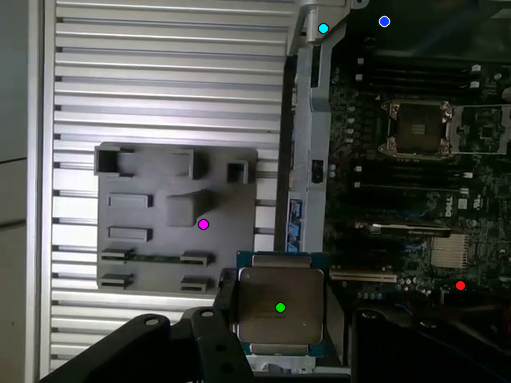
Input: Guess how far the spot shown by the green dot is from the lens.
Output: 158 mm
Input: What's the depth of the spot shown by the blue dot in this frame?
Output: 328 mm
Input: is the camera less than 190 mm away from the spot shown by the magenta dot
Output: no
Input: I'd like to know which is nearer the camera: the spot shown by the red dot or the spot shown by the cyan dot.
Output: the spot shown by the cyan dot
